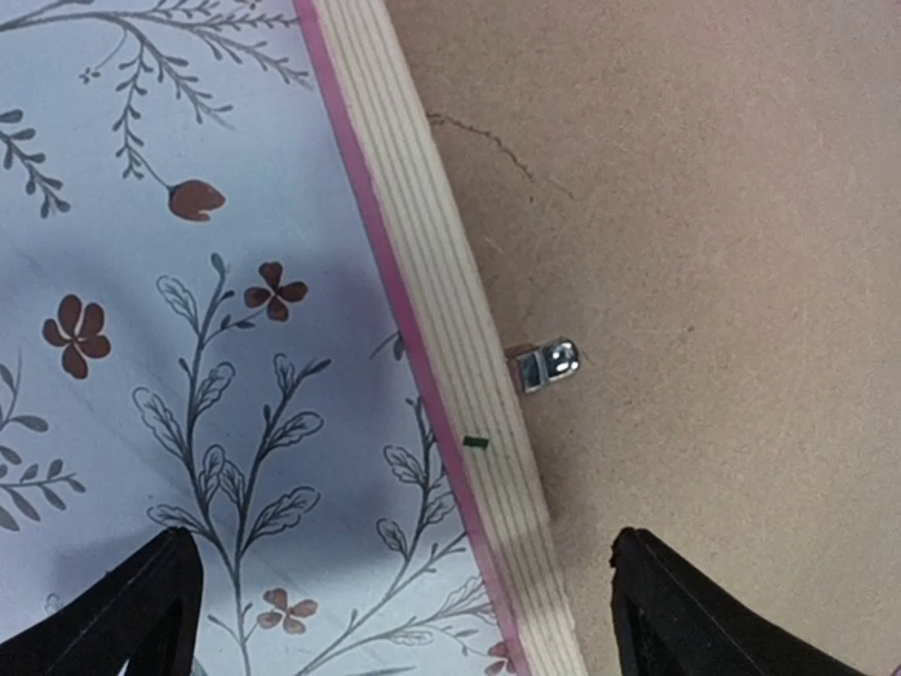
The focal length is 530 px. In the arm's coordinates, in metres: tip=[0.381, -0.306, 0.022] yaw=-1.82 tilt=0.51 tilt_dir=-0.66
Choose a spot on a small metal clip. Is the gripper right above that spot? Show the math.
Small metal clip: at (539, 367)
Where the gripper would land: (386, 527)
Gap right in the image ≈ 0.029 m
Gap up in the image ≈ 0.037 m
Image right, in the arm's axes = (cos(yaw), sin(yaw)) = (cos(-1.82), sin(-1.82)) = (-0.247, -0.969)
Image up, in the arm's axes = (-sin(yaw), cos(yaw)) = (0.969, -0.247)
Move = gap right × image right + gap up × image up = 0.029 × (-0.247, -0.969) + 0.037 × (0.969, -0.247) = (0.029, -0.037) m
New position = tip + move = (0.381, -0.306) + (0.029, -0.037) = (0.410, -0.343) m
Length of the move = √(0.029² + (-0.037)²) = 0.047 m
Lined up (within 0.02 m)? 0.047 ≥ 0.02, so no
